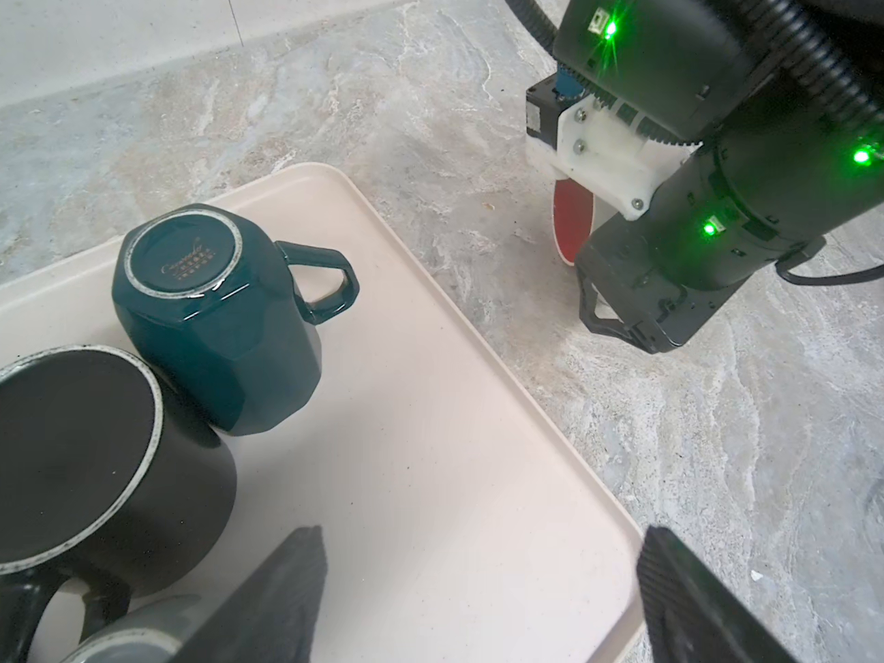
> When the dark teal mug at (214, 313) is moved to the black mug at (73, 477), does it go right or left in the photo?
Left
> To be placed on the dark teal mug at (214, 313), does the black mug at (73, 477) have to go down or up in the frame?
Up
